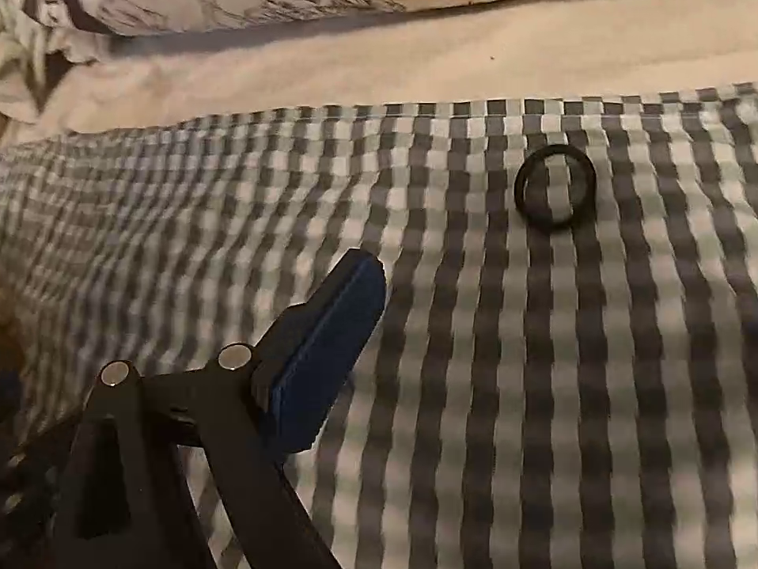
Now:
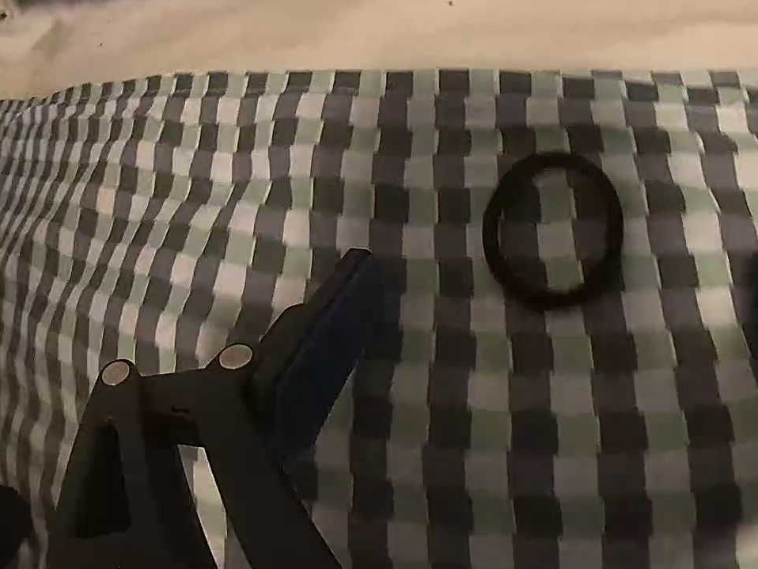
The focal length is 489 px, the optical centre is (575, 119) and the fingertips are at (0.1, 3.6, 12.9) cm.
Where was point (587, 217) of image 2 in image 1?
[576, 182]
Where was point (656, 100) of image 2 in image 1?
[622, 113]
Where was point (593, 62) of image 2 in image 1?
[584, 92]
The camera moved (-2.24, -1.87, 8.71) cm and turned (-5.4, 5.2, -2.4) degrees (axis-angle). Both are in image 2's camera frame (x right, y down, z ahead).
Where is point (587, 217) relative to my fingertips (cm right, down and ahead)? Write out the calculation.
In image 1: (576, 182)
Lens distortion: small
Without the rotation = (576, 182) rotated by (5.4, -5.2, 2.4) degrees = (530, 135)
Shift in y = 135 - 217 = -82 px
Pixels from centre = 135 - 119 = 16 px
Depth = (focal length * move down - pixels from centre * move ahead) / shift = (489 * (-1.87) - 16 * 8.71) / (-82) = (-914.43 - 139.36) / (-82) = -1053.79 / (-82) = 12.9 cm
Right of the camera = (x - centre x) * depth / focal length = (587 - 575) * 12.9 / 489 = 0.3 cm
Down from the camera = (y - centre y) * depth / focal length = (217 - 119) * 12.9 / 489 = 2.6 cm
From the fingertips = (right, down, depth) - fingertips = (0.3, 2.6, 12.9) - (0.1, 3.6, 12.9) = (0.2, -1.0, 0.0) cm
If I closed now, would that point be between the fingertips? maybe
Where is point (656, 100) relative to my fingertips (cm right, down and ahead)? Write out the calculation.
In image 1: (622, 113)
Lens distortion: small
Without the rotation = (622, 113) rotated by (5.4, -5.2, 2.4) degrees = (579, 68)
Shift in x = 579 - 656 = -77 px
Pixels from centre = 579 - 575 = 4 px
Depth = (focal length * move right - pixels from centre * move ahead) / shift = (489 * (-2.24) - 4 * 8.71) / (-77) = (-1095.36 - 34.84) / (-77) = -1130.2 / (-77) = 14.7 cm
Right of the camera = (x - centre x) * depth / focal length = (656 - 575) * 14.7 / 489 = 2.4 cm
Down from the camera = (y - centre y) * depth / focal length = (100 - 119) * 14.7 / 489 = -0.6 cm
From the fingertips = (right, down, depth) - fingertips = (2.4, -0.6, 14.7) - (0.1, 3.6, 12.9) = (2.3, -4.2, 1.8) cm
If I closed now, would that point be between the fingertips? no
